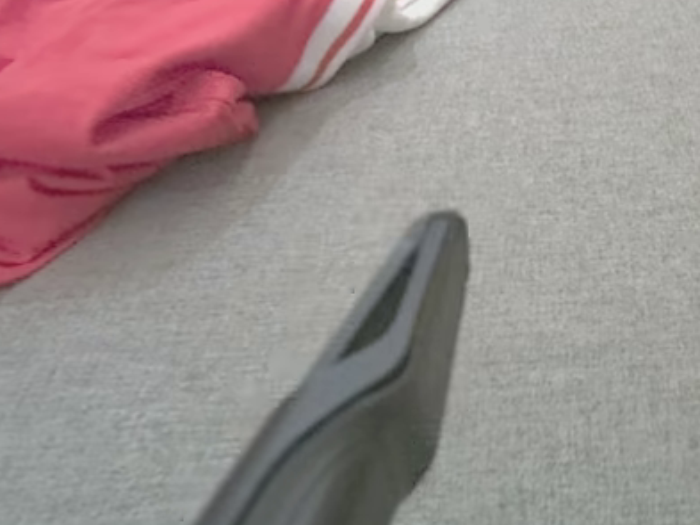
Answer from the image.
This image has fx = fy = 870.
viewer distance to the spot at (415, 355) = 9cm
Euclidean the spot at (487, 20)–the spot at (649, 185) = 15cm
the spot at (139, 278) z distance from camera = 27cm
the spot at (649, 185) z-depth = 25cm
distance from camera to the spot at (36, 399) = 24cm
